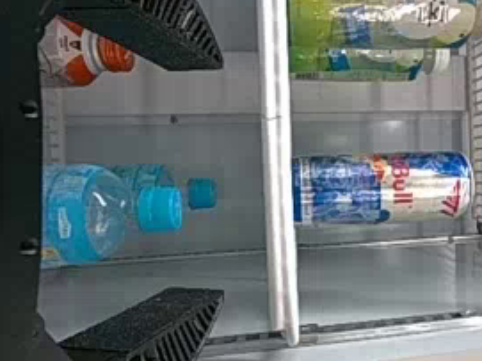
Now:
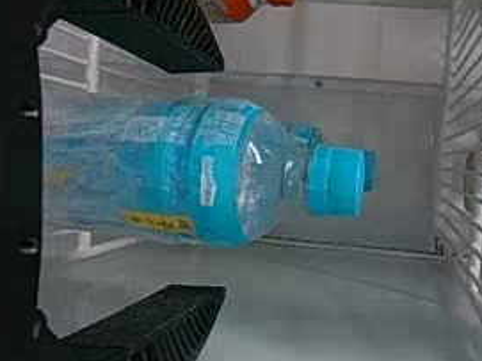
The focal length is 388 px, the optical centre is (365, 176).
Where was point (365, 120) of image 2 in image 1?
[218, 147]
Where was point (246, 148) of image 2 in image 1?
[91, 197]
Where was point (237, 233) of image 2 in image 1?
[93, 254]
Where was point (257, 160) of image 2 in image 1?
[101, 204]
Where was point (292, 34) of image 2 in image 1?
[142, 80]
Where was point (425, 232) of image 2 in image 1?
hidden
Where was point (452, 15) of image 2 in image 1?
hidden
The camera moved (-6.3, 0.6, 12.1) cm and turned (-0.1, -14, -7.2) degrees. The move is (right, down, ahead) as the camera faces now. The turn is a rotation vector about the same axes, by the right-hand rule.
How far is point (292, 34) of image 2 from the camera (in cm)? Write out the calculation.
Same point in image 1: (142, 80)
Lens distortion: small
Corrected for the turn = (142, 80) rotated by (0.1, 14, 7.2) degrees = (266, 69)
Disparity in y = 69 - 34 = 35 px
Pixels from centre = 69 - 176 = -107 px
Depth = (focal length * move down - pixels from centre * move ahead) / disparity = (388 * 0.6 - (-107) * 12.1) / 35 = (232.8 - (-1294.7)) / 35 = 1527.5 / 35 = 43.6 cm
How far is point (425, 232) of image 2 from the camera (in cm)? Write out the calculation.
Same point in image 1: hidden, so can't triangulate
Depth by eye ≈ 44.5 cm
